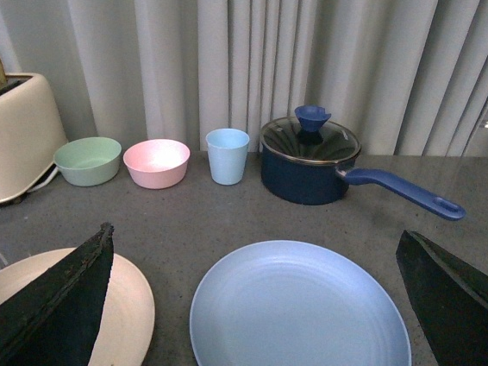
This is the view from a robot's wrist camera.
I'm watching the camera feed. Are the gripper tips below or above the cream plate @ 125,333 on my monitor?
above
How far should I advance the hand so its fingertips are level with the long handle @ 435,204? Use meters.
0.269
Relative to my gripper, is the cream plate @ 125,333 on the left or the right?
left
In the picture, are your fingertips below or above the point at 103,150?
below
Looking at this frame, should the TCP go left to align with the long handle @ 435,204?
no
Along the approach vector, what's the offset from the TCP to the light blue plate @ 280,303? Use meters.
0.188
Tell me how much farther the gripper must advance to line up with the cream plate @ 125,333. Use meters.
0.141
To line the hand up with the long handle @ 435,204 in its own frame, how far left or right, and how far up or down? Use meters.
right 0.256, down 0.188
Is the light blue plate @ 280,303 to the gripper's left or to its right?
right
